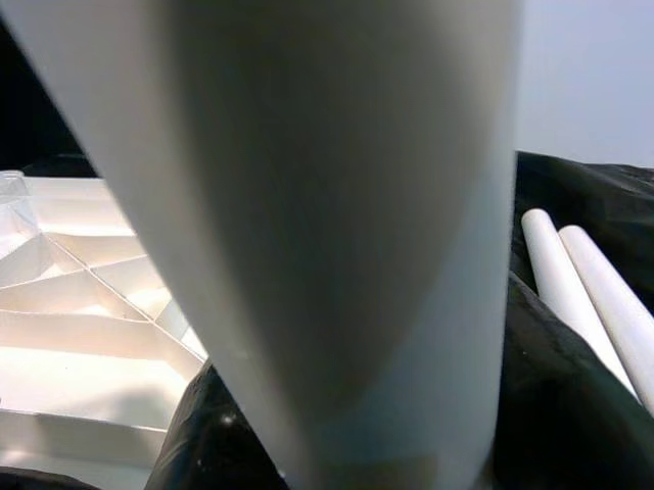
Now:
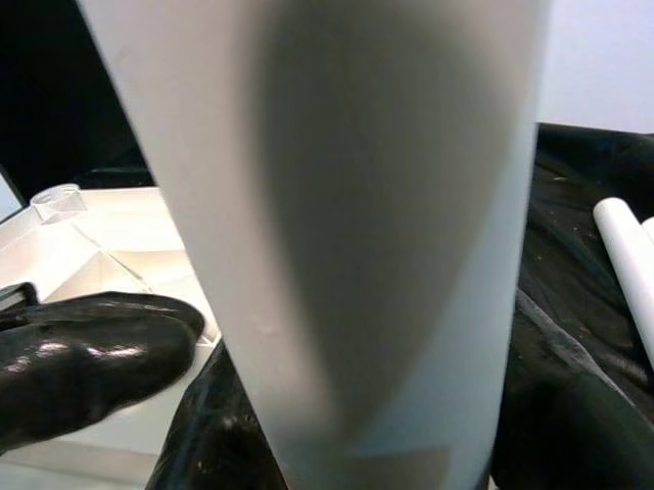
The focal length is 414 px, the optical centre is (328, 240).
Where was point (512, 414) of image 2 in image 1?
on the gripper
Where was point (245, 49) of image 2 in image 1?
out of view
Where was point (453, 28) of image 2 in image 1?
out of view
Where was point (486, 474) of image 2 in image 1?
on the gripper
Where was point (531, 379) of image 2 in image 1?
on the gripper
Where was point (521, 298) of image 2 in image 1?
on the gripper
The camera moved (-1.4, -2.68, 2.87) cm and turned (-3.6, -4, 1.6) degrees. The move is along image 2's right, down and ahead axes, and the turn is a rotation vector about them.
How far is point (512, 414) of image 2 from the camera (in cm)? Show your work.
Same point in image 1: it moves with the camera, so can't triangulate
Depth by eye ≈ 6.1 cm
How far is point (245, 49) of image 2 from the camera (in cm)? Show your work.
Same point in image 1: out of view, so can't triangulate
Depth by eye ≈ 4.1 cm
